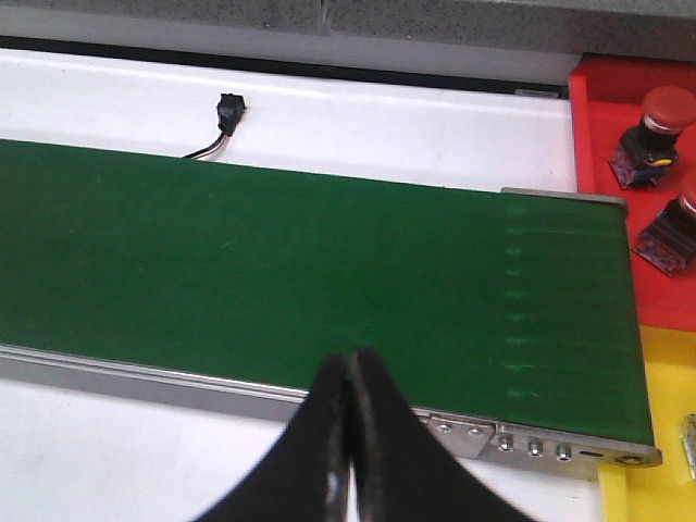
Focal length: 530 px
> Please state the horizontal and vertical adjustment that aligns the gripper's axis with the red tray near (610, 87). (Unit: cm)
22.3 to the right, 3.7 up
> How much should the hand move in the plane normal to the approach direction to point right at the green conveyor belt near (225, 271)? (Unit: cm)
7.6 to the left, 5.6 down
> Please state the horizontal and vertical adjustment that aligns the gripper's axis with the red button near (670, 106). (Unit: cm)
21.7 to the right, 3.3 up
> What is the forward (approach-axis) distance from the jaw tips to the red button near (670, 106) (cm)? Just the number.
28.3
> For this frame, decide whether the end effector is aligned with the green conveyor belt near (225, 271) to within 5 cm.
nope
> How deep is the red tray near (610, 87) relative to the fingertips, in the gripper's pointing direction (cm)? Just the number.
38.7
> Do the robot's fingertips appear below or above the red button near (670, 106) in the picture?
below
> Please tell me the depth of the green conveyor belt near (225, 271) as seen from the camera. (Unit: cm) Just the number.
32.3
